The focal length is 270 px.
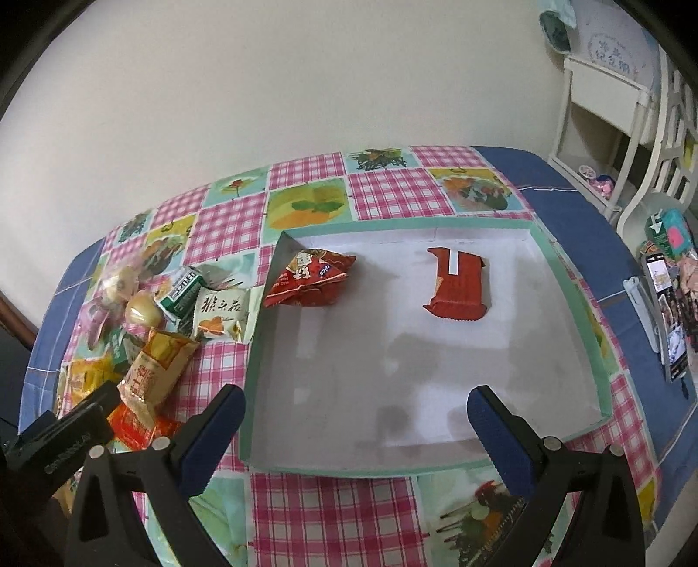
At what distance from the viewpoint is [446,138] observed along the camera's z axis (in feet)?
1.38

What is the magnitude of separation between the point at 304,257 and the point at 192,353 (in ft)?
0.49

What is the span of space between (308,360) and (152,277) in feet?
0.95

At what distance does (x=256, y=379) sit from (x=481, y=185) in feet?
1.27

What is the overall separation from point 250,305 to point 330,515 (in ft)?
0.65

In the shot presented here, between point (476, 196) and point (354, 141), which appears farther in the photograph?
point (354, 141)

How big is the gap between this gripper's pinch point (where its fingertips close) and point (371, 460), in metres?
0.09

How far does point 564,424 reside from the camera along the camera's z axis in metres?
0.16

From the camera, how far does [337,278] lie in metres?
0.21

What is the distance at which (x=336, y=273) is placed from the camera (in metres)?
0.21

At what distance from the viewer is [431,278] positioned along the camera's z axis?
254mm

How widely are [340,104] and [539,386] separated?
479 millimetres

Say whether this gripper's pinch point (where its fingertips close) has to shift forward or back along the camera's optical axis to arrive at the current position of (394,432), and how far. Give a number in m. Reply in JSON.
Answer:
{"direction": "forward", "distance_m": 0.051}

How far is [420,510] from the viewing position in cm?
14.4

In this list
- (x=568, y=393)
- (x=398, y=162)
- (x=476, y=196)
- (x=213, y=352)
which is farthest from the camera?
(x=398, y=162)

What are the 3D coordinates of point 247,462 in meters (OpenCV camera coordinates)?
(-0.083, 0.120, 0.173)

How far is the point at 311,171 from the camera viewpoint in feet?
1.27

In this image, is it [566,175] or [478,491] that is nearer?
[478,491]

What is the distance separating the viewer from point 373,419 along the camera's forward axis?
0.616 feet

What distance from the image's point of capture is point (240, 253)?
0.31 m

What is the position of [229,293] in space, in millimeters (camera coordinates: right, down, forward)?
(-126, -14, 254)

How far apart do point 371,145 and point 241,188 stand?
9.40 inches

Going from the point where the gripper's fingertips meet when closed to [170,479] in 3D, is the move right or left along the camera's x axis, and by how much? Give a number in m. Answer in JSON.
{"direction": "left", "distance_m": 0.049}

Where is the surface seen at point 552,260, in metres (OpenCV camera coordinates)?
(0.211, -0.050, 0.227)

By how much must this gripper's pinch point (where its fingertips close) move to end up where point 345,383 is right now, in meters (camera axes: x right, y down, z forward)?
(-0.007, 0.023, 0.077)

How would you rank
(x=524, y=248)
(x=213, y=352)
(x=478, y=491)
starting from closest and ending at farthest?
(x=478, y=491), (x=213, y=352), (x=524, y=248)

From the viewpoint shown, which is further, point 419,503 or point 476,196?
point 476,196
